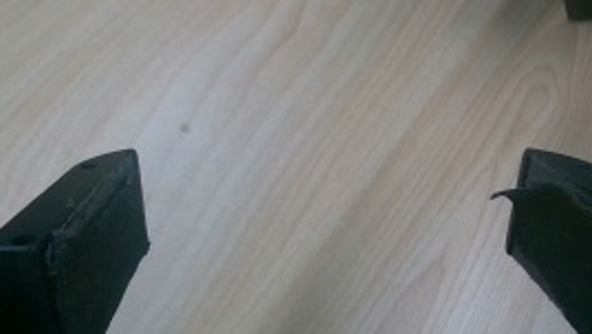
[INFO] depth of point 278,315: 16.4 centimetres.
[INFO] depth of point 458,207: 19.0 centimetres.
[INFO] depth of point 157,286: 16.4 centimetres.
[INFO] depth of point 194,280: 16.7 centimetres.
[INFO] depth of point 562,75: 23.1 centimetres.
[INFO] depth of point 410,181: 19.4 centimetres.
